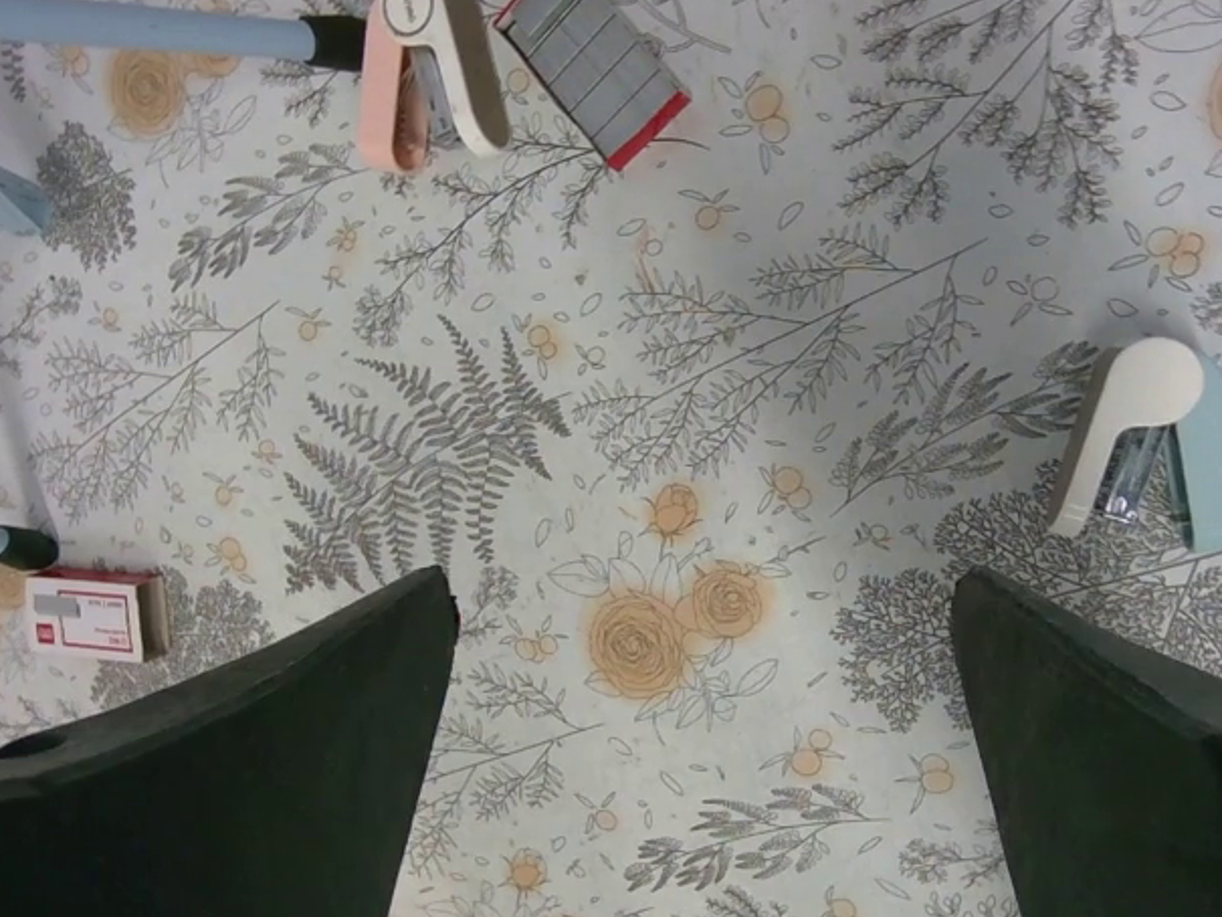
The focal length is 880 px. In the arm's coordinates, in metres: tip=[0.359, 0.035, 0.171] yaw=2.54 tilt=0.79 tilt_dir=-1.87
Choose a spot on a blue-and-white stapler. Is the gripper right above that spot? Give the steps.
Blue-and-white stapler: at (1156, 447)
Spot straight below the gripper: (841, 469)
Error right in the image ≈ 0.098 m
Error up in the image ≈ 0.010 m
Image right, in the arm's axes = (cos(yaw), sin(yaw)) = (cos(2.54), sin(2.54)) = (-0.824, 0.566)
Image up, in the arm's axes = (-sin(yaw), cos(yaw)) = (-0.566, -0.824)
Move = error right * image right + error up * image up = 0.098 * (-0.824, 0.566) + 0.010 * (-0.566, -0.824) = (-0.086, 0.047) m
Target = tip + move = (0.359, 0.035) + (-0.086, 0.047) = (0.273, 0.082) m
Length of the move = sqrt((-0.086)^2 + 0.047^2) = 0.098 m
Lined up (within 0.02 m)? 0.098 >= 0.02, so no
